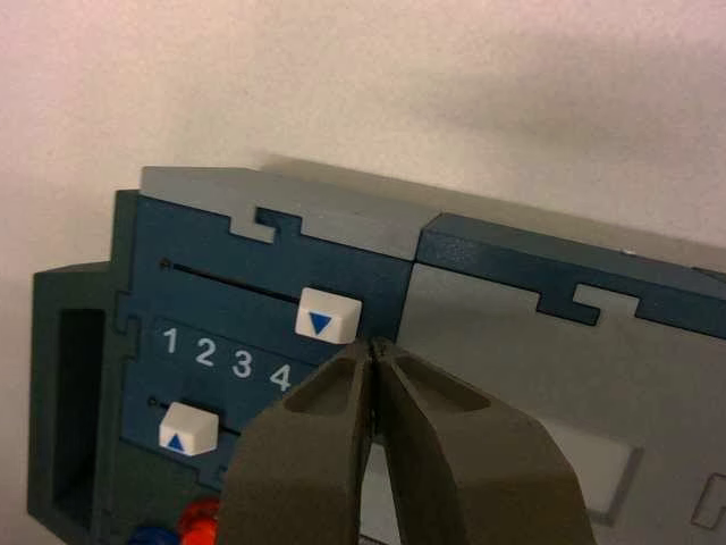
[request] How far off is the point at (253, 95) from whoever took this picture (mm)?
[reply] 239
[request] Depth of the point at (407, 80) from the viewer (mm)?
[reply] 220
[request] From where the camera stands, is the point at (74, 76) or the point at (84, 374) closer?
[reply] point at (84, 374)
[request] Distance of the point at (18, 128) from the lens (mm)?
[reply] 278
